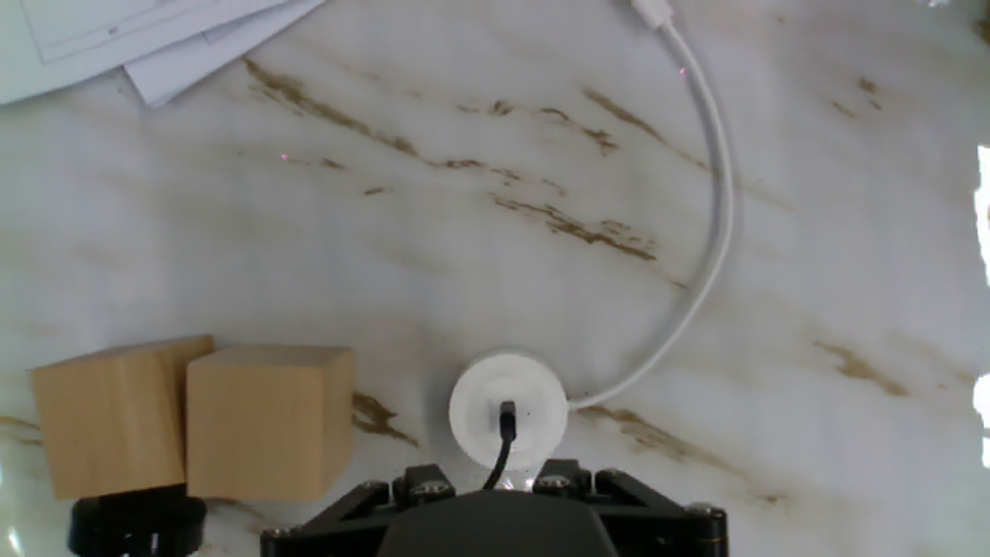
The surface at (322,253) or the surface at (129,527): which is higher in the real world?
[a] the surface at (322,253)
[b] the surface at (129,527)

[b] the surface at (129,527)

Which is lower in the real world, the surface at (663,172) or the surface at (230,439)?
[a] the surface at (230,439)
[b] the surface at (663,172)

[b] the surface at (663,172)

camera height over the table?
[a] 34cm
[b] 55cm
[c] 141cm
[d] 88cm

[a] 34cm

